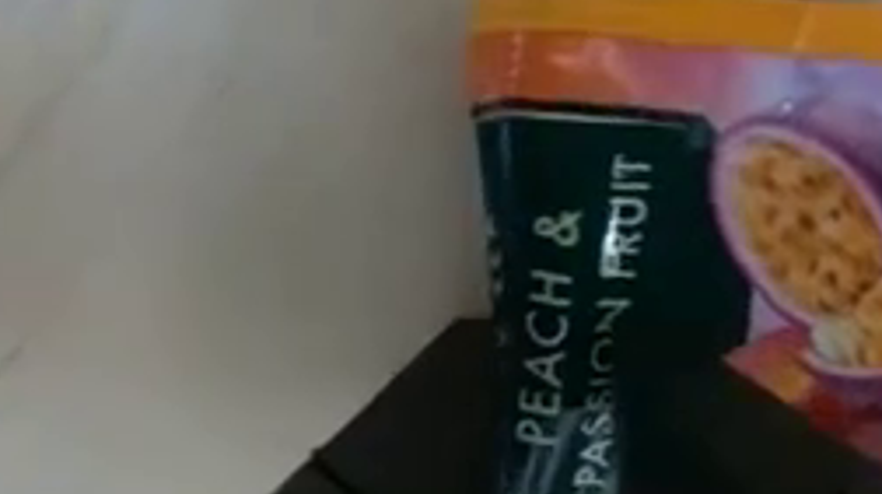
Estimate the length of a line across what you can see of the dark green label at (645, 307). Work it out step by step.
Real size ≈ 2.1 cm
Edges: (496, 317), (747, 301)
Size in the image = √((747 - 496)² + (317 - 301)²) = 252 px
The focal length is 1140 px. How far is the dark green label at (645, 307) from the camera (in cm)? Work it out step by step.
Distance from the camera = focal length · real size / size in the image = 1140 · 2.1 / 252 = 9.5 cm
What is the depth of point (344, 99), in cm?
9.5
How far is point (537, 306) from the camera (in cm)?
9.3
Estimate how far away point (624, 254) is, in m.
0.093
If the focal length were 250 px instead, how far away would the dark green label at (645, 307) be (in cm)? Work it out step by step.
Distance from the camera = focal length · real size / size in the image = 250 · 2.1 / 252 = 2.1 cm
